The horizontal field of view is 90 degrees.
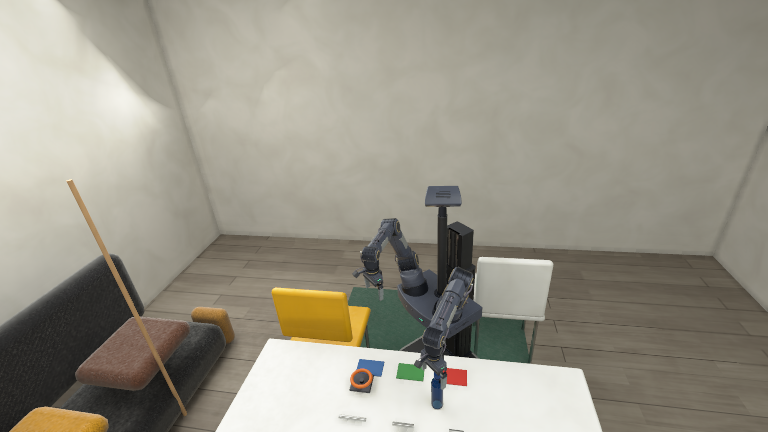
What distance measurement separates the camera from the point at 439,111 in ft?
11.524

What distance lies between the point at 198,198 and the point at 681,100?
185.57 inches

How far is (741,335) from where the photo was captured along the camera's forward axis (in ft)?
9.396

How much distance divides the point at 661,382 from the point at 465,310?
5.207 ft

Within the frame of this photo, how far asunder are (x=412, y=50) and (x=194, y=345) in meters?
2.911

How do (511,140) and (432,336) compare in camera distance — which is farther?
(511,140)

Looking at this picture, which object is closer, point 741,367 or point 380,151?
point 741,367

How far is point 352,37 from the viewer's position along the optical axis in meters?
3.337

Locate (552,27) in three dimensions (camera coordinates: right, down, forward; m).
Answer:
(1.338, -1.497, 3.037)

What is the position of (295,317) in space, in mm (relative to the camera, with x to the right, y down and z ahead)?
(-508, 583, 2197)

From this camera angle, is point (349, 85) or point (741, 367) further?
point (349, 85)

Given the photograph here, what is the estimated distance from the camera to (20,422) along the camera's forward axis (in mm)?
2000

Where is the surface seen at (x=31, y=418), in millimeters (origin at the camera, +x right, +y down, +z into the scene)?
(-1854, 1065, 2012)

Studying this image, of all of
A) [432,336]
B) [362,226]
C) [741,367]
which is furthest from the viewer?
[362,226]

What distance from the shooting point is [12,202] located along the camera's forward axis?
2.492 m

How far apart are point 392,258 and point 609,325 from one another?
201.0 cm

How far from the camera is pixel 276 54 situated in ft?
11.564

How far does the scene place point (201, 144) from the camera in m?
4.133

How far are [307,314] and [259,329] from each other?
130.2 cm

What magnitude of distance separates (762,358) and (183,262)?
16.452 feet

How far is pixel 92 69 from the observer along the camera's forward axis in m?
3.004

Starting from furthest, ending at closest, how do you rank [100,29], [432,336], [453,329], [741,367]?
[100,29], [741,367], [453,329], [432,336]

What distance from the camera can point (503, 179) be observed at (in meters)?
3.719
